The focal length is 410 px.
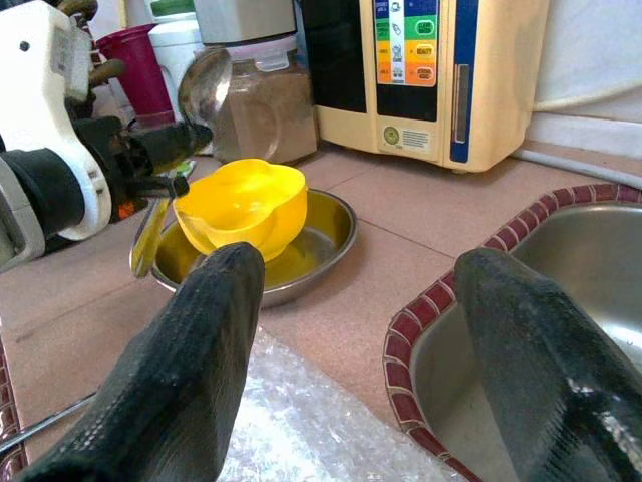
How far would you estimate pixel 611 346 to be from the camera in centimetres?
6.2

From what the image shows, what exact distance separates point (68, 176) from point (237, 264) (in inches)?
6.55

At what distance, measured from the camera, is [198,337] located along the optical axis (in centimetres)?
6.3

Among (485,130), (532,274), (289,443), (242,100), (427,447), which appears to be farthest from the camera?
(242,100)

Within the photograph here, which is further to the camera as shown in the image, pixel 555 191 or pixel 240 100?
pixel 240 100

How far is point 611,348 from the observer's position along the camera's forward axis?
0.201 ft

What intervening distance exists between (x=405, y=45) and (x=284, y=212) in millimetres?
206

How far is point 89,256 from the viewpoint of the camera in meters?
0.38

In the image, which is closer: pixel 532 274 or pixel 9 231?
pixel 532 274

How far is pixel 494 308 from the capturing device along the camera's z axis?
0.08 m

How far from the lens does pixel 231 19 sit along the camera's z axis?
1.395 ft

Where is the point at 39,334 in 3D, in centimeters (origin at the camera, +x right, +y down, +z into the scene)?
(-20.8, 7.2, 29.5)

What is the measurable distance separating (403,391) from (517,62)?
0.31 meters

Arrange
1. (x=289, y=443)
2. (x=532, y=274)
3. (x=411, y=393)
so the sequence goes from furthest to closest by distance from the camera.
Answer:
(x=411, y=393)
(x=289, y=443)
(x=532, y=274)

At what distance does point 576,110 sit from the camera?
443 mm

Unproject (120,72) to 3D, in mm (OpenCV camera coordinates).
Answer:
(-265, -215, 528)

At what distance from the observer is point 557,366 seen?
61 millimetres

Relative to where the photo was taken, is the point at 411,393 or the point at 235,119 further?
the point at 235,119

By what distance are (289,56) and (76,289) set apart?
318mm

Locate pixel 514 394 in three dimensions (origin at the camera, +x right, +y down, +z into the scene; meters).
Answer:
(0.035, 0.029, 0.073)

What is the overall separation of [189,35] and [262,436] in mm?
495

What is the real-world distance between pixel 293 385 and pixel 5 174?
0.16 m

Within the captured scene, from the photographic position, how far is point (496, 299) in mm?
80
